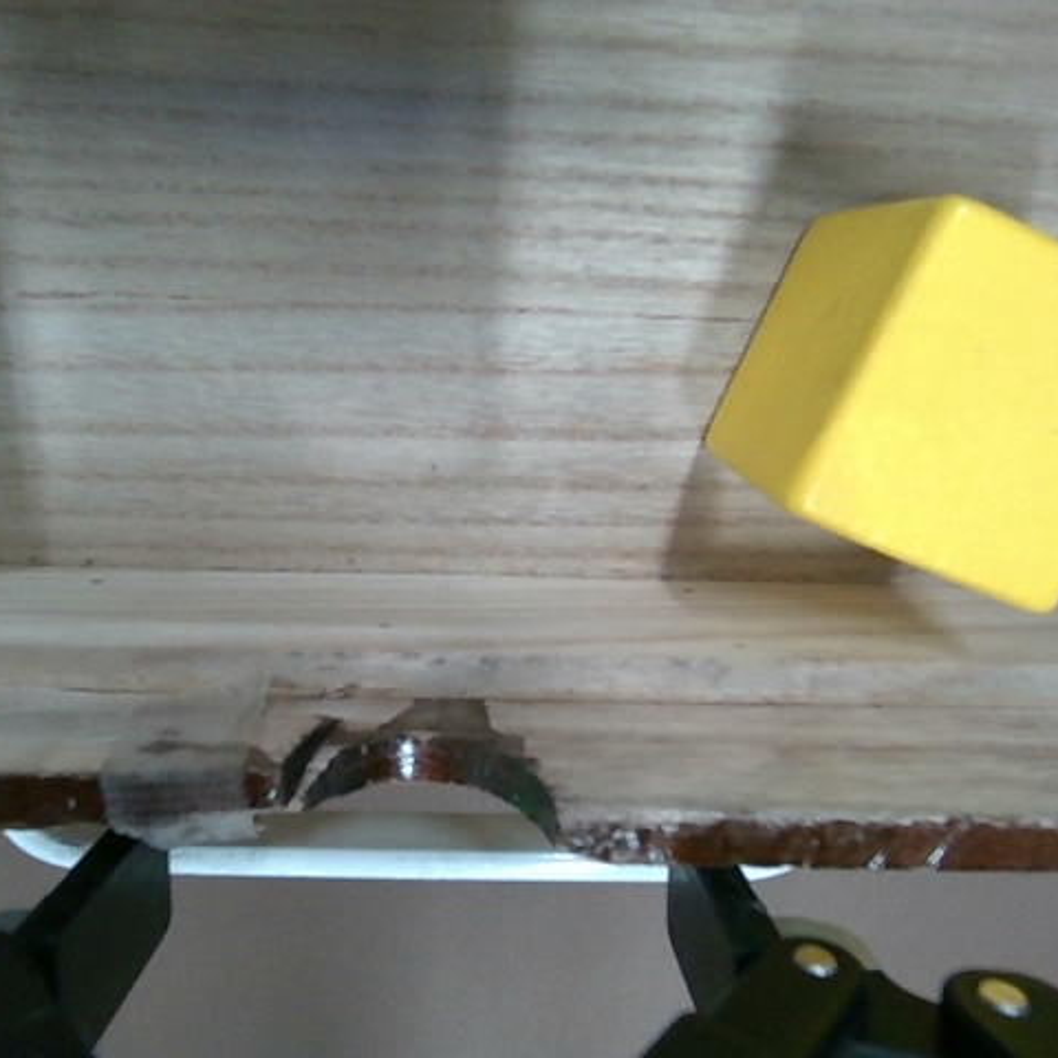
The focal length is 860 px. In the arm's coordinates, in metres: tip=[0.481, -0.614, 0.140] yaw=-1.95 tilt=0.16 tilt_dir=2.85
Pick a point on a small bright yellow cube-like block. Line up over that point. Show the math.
Small bright yellow cube-like block: at (948, 395)
Going straight down, the gripper lands at: (420, 861)
Gap right in the picture ~ 0.080 m
Gap up in the picture ~ 0.089 m
Picture right, in the arm's axes = (cos(yaw), sin(yaw)) = (cos(-1.95), sin(-1.95)) = (-0.370, -0.929)
Picture up, in the arm's axes = (-sin(yaw), cos(yaw)) = (0.929, -0.370)
Move = gap right * picture right + gap up * picture up = 0.080 * (-0.370, -0.929) + 0.089 * (0.929, -0.370) = (0.053, -0.107) m
Goal = tip + move = (0.481, -0.614) + (0.053, -0.107) = (0.534, -0.721) m
Distance to move = sqrt(0.053**2 + (-0.107)**2) = 0.119 m
Already lined up (within 0.02 m)? 0.119 >= 0.02, so no
